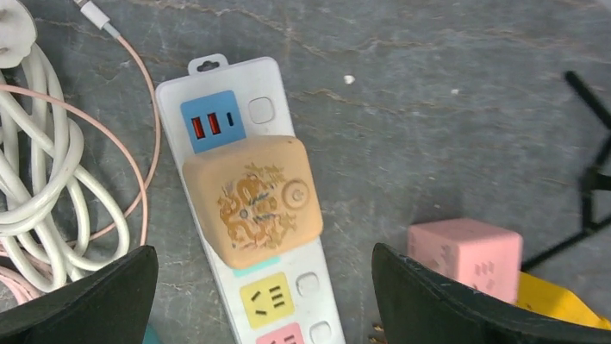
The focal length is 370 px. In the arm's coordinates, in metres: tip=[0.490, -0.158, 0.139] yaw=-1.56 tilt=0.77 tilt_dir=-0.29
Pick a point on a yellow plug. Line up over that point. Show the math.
Yellow plug: at (247, 178)
Going straight down, the gripper lands at: (244, 236)
Error right in the picture ≈ 0.002 m
Error up in the picture ≈ 0.028 m
Picture right, in the arm's axes = (cos(yaw), sin(yaw)) = (cos(-1.56), sin(-1.56)) = (0.011, -1.000)
Picture up, in the arm's axes = (-sin(yaw), cos(yaw)) = (1.000, 0.011)
Move = error right × picture right + error up × picture up = 0.002 × (0.011, -1.000) + 0.028 × (1.000, 0.011) = (0.028, -0.002) m
New position = tip + move = (0.490, -0.158) + (0.028, -0.002) = (0.518, -0.160) m
Length of the move = √(0.028² + (-0.002)²) = 0.028 m
Already lined up (within 0.02 m)? 0.028 ≥ 0.02, so no
